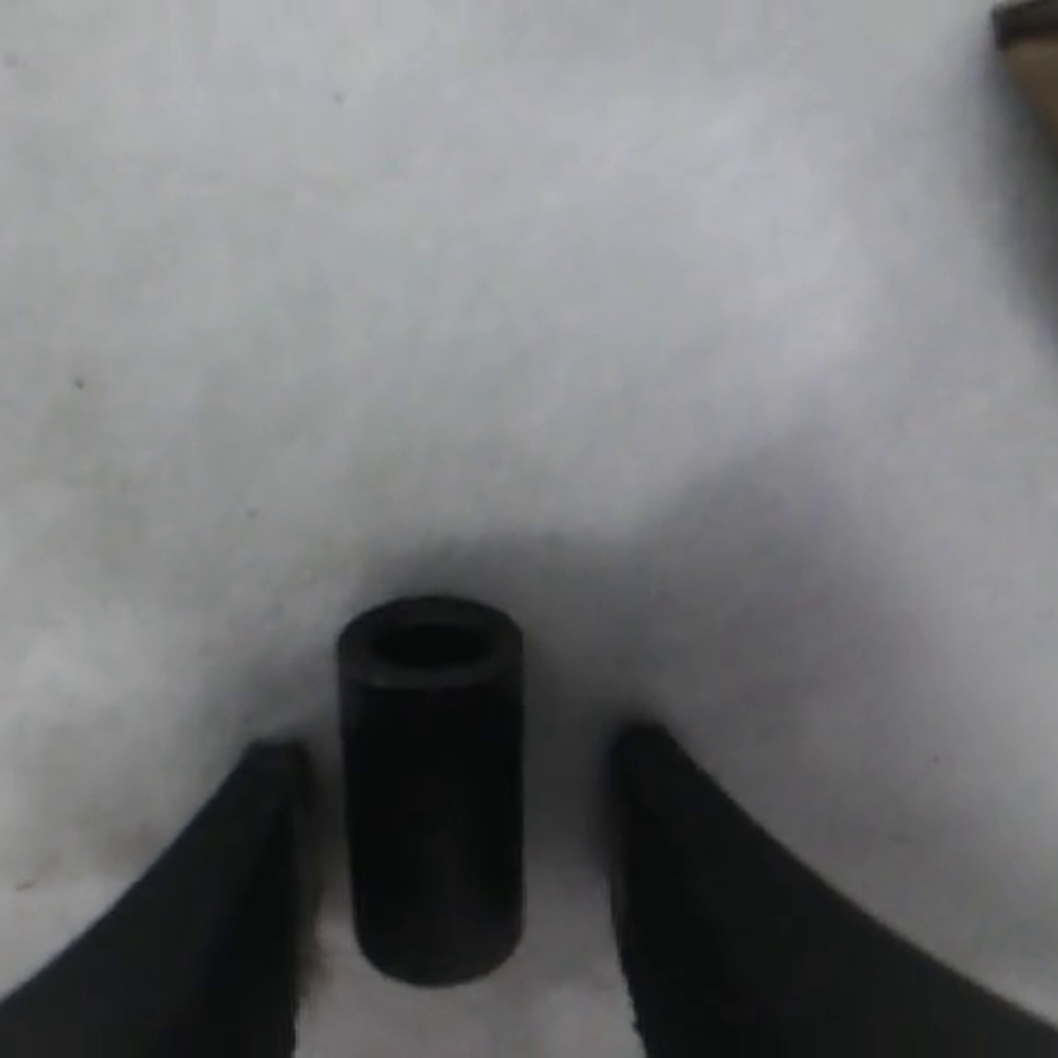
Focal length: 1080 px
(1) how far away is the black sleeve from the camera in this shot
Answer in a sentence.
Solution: Its depth is about 9.7 cm.
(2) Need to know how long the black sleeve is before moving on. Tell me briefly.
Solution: Somewhere around 3.8 cm.
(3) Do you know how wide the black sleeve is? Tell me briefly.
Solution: Probably around 1.7 cm.
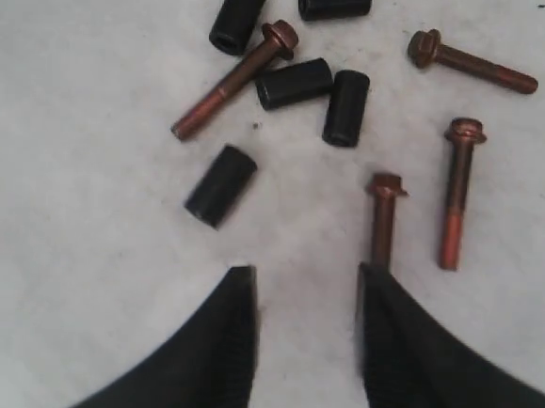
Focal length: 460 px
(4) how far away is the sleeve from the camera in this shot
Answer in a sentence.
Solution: Its depth is about 19.6 cm.
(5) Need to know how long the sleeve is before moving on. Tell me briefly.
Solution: Somewhere around 3.4 cm.
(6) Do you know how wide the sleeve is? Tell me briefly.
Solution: Probably around 1.8 cm.
